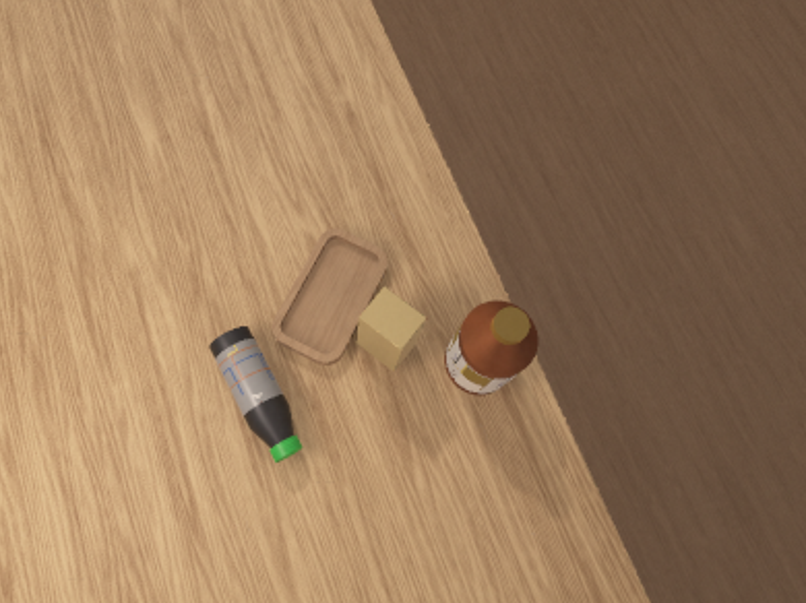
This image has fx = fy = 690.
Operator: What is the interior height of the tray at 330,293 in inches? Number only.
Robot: 0.4
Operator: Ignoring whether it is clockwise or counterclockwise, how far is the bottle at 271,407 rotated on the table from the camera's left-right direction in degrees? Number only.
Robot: 59
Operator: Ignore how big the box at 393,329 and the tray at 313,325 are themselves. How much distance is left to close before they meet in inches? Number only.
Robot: 0.3
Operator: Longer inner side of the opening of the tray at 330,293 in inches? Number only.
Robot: 4.8
